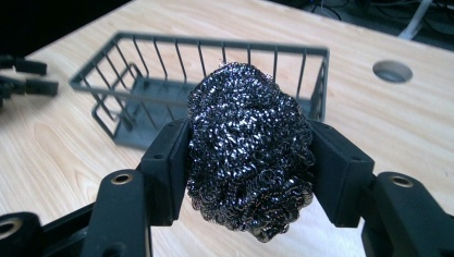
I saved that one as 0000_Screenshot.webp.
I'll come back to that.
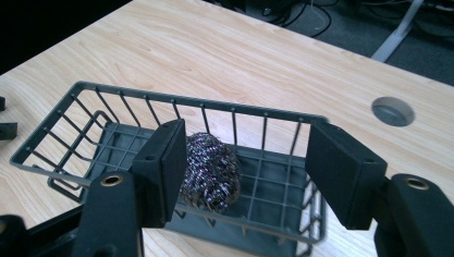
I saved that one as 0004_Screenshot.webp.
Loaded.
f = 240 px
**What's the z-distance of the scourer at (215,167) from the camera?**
17.1 cm

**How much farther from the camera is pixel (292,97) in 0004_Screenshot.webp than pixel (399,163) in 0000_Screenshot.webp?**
7.9 cm

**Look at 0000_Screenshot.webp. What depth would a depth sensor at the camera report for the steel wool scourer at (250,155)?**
7.8 cm

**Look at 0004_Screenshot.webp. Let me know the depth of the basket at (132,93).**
21.3 cm

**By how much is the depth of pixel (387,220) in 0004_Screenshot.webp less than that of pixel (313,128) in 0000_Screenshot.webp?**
2.7 cm

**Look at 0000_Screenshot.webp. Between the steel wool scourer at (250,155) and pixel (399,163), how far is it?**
24.3 cm

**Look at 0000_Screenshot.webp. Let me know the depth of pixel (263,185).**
7.7 cm

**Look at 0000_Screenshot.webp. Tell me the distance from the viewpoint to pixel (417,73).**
32.3 cm

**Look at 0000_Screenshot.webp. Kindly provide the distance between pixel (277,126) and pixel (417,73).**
35.0 cm

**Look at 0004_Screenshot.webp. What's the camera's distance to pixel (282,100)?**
32.3 cm

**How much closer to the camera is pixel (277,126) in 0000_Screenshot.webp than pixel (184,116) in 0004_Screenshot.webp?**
23.7 cm

